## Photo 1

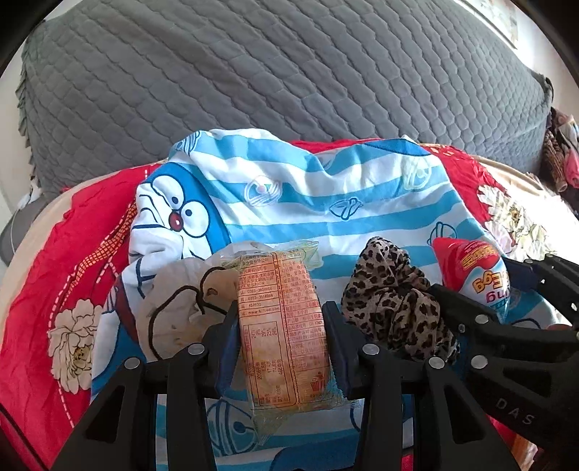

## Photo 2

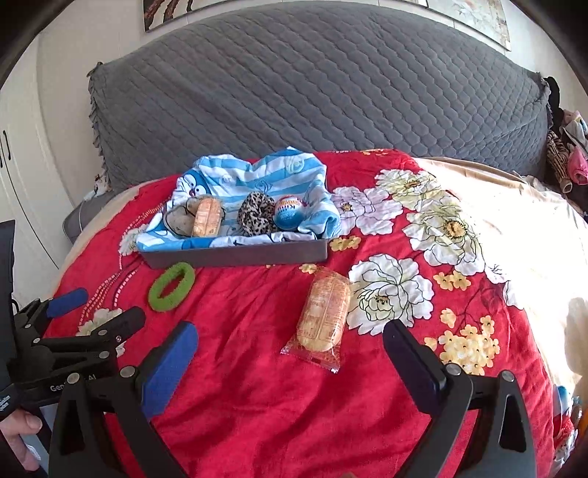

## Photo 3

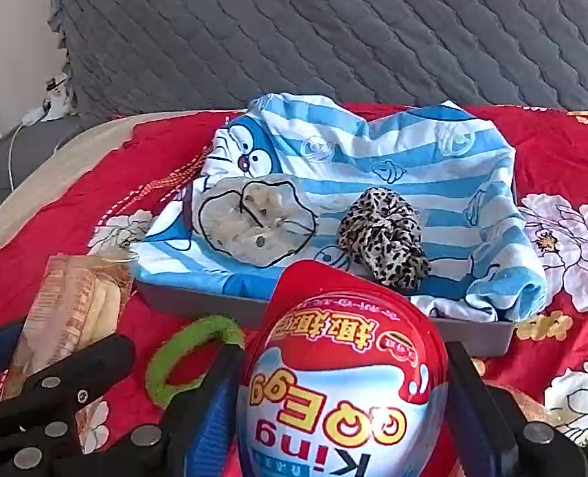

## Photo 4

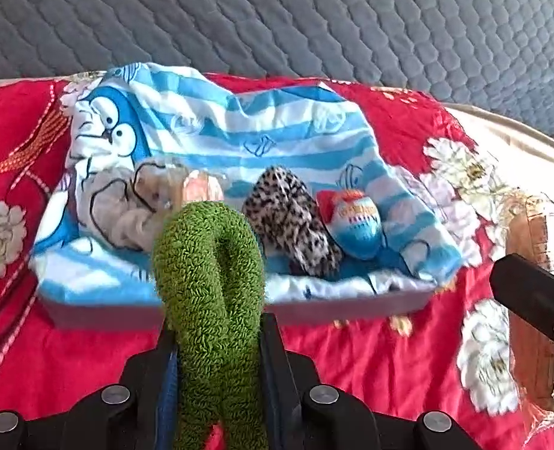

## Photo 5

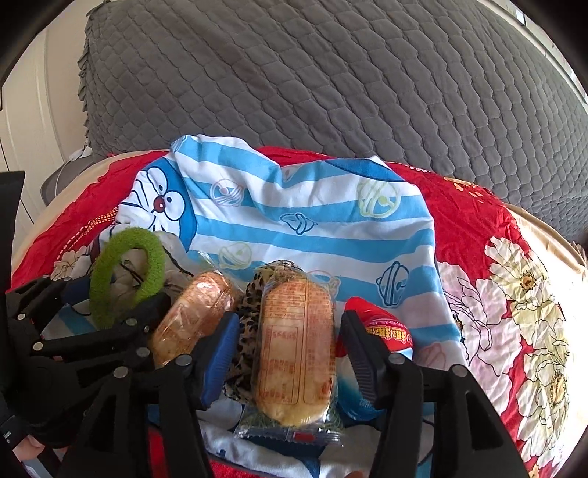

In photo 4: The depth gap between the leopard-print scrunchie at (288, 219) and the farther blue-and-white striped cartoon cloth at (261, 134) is 9.0cm.
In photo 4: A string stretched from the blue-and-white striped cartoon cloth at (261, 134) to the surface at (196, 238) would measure 28.5cm.
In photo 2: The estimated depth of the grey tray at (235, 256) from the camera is 29.9cm.
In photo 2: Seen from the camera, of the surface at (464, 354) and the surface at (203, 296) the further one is the surface at (203, 296).
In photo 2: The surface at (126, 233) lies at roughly 40.1cm from the camera.
